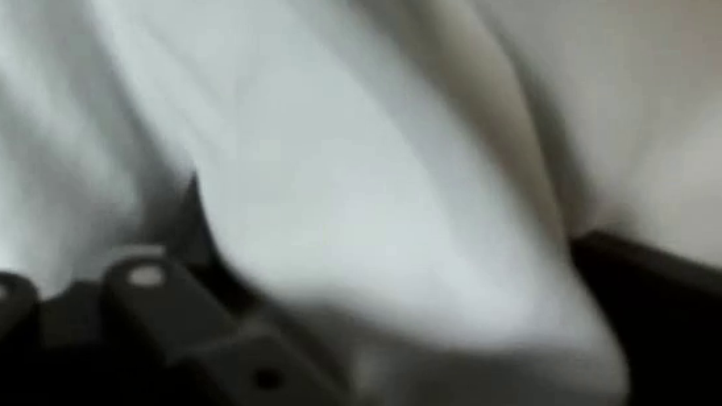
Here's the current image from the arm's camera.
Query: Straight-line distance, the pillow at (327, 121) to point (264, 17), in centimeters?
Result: 1.5 cm.
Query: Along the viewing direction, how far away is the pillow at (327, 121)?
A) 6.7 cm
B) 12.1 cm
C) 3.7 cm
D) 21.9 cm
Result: B
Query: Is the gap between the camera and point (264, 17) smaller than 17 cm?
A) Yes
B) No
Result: A
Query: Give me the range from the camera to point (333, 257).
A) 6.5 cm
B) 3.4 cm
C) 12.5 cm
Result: C
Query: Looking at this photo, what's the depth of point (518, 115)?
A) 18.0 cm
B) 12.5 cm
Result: B
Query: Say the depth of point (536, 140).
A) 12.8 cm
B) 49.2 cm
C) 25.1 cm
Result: A
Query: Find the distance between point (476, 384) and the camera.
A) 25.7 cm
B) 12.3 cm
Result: B
